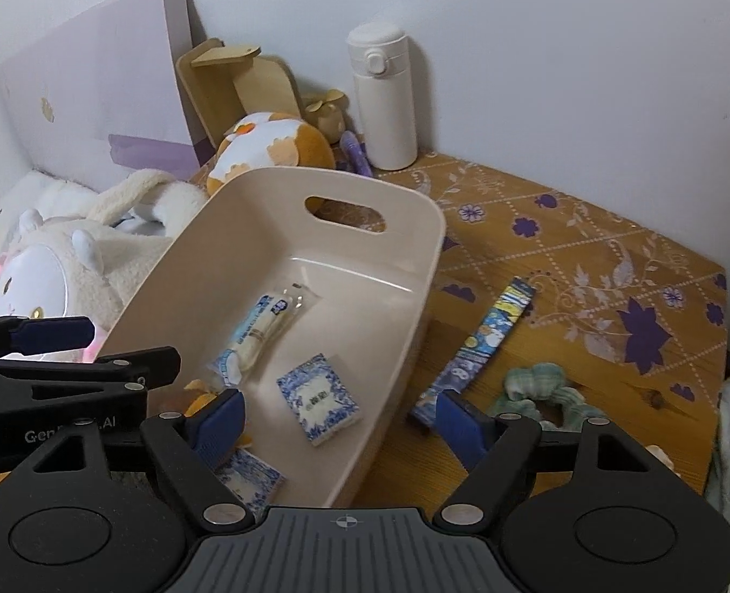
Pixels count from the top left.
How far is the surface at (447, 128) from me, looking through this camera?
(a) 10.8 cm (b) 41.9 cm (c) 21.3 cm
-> b
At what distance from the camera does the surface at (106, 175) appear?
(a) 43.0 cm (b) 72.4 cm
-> b
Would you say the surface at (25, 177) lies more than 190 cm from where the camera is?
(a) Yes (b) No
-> b
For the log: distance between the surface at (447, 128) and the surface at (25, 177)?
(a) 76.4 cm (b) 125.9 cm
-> b
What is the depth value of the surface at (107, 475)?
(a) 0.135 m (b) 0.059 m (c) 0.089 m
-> b
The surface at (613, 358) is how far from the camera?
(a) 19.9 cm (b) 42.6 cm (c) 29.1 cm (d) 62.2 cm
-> c
